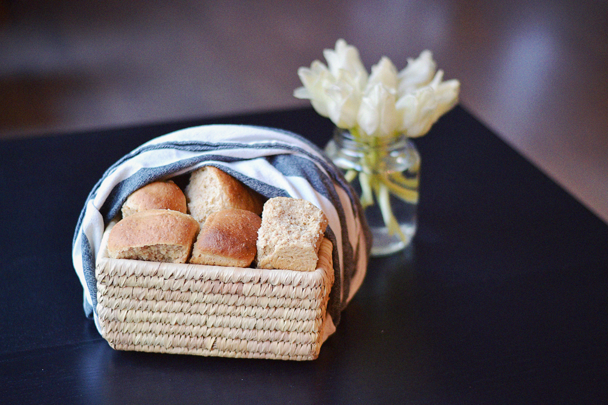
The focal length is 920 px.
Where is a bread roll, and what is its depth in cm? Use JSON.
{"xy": [154, 236], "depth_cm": 76.2}
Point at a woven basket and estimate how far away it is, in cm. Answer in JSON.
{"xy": [212, 307], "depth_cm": 78.1}
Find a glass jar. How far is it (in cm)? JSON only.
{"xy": [381, 184], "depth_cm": 97.4}
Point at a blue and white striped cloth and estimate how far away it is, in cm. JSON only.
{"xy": [247, 166], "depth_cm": 85.5}
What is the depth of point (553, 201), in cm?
108.3
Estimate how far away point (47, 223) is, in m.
1.006
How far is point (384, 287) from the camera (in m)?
0.921
